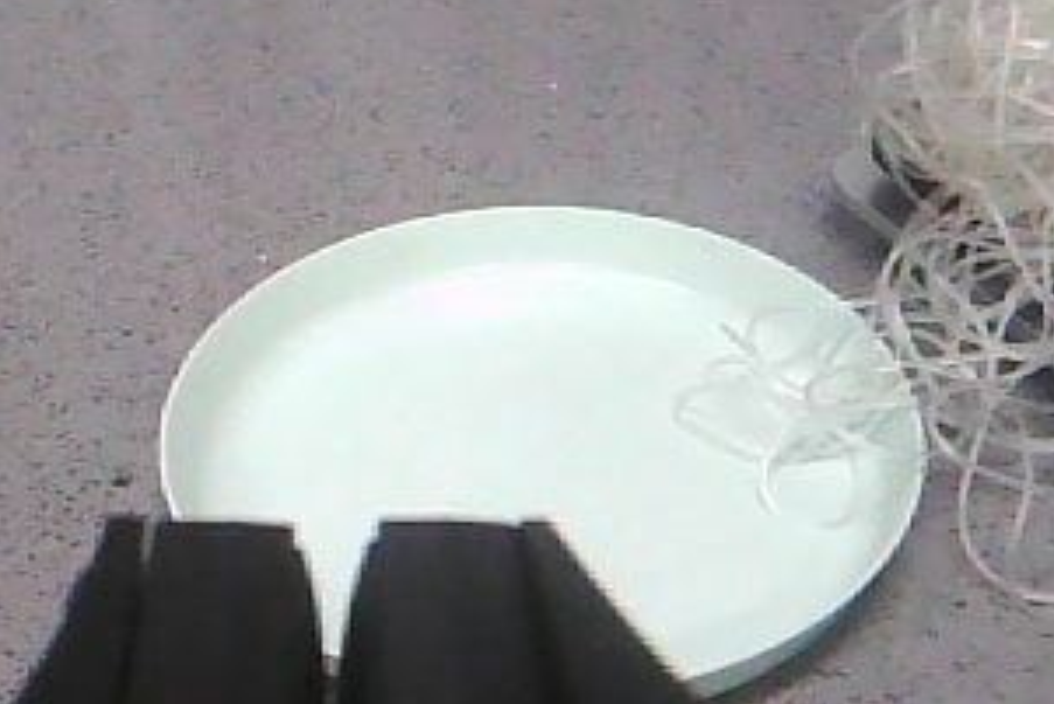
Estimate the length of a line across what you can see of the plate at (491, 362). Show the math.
True span ≈ 18.4 cm
Opposite edges: (168, 394), (919, 479)
Span in the image = √((919 − 168)² + (479 − 394)²) = 756 px
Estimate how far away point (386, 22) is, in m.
0.660
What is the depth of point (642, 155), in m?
0.560
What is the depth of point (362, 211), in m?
0.545
